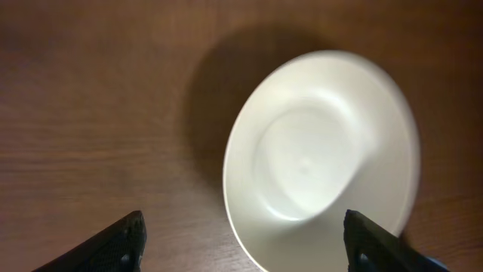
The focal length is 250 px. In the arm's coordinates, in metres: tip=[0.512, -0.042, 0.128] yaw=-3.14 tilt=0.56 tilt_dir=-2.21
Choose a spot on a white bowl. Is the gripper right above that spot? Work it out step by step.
White bowl: pixel (322, 153)
Spot straight below the gripper: (188, 174)
Offset right in the image ≈ 0.146 m
Offset up in the image ≈ 0.016 m
Image right, in the arm's axes = (cos(yaw), sin(yaw)) = (cos(-3.14), sin(-3.14)) = (-1.000, -0.002)
Image up, in the arm's axes = (-sin(yaw), cos(yaw)) = (0.002, -1.000)
Move = offset right × image right + offset up × image up = 0.146 × (-1.000, -0.002) + 0.016 × (0.002, -1.000) = (-0.146, -0.016) m
New position = tip + move = (0.512, -0.042) + (-0.146, -0.016) = (0.366, -0.058) m
Distance to move = √((-0.146)² + (-0.016)²) = 0.147 m
Lined up (within 0.02 m)? 0.147 ≥ 0.02, so no
